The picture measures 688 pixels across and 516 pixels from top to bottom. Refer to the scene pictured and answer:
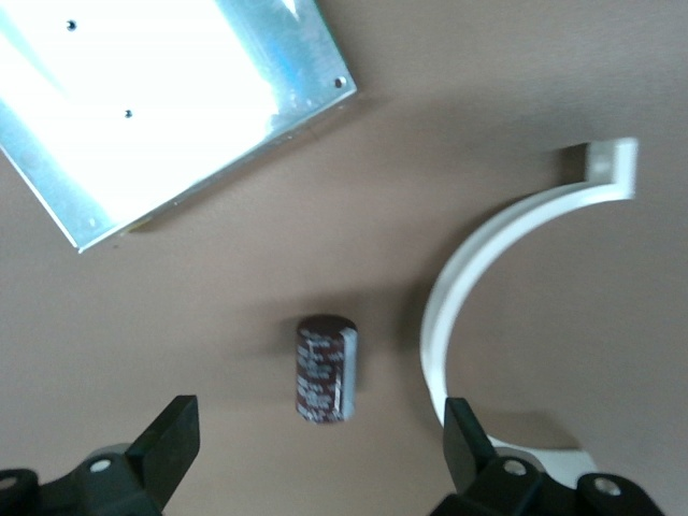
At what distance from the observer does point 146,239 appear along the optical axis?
208 millimetres

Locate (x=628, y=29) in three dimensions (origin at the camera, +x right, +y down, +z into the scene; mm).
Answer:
(122, -101, 180)

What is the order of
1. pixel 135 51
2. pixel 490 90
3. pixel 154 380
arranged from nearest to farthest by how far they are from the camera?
1. pixel 135 51
2. pixel 490 90
3. pixel 154 380

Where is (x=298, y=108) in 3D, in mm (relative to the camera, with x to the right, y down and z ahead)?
(-18, -57, 154)

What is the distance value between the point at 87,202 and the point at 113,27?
65 mm

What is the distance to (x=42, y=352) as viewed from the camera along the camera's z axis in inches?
8.90

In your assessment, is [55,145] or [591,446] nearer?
[55,145]

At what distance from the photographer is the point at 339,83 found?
151 millimetres

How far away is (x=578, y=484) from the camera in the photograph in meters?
0.10

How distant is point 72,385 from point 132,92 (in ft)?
0.56

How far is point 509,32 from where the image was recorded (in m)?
0.18

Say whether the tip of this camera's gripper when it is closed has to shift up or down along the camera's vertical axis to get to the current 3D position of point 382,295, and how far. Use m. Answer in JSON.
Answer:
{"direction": "up", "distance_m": 0.046}

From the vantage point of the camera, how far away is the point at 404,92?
0.615 ft

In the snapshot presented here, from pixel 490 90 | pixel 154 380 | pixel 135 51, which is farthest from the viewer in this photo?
pixel 154 380

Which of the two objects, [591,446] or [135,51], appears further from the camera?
[591,446]

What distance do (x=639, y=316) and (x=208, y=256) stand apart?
225mm

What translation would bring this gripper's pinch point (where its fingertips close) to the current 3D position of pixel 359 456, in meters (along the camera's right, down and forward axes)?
(0.017, 0.051, 0.079)

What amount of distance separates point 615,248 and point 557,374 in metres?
0.07

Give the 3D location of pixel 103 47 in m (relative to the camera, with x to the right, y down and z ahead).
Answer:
(-0.087, -0.077, 0.148)

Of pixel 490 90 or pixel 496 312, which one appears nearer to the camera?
pixel 490 90

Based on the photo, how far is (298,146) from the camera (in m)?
0.20

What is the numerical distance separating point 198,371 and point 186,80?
150 millimetres

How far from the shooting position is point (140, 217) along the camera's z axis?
0.17 meters

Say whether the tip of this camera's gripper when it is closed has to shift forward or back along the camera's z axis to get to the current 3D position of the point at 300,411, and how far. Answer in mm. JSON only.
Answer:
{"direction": "forward", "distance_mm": 42}

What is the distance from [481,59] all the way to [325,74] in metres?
0.08

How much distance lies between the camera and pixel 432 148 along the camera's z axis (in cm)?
19.4

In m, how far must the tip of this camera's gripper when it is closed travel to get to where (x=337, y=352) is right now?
0.04
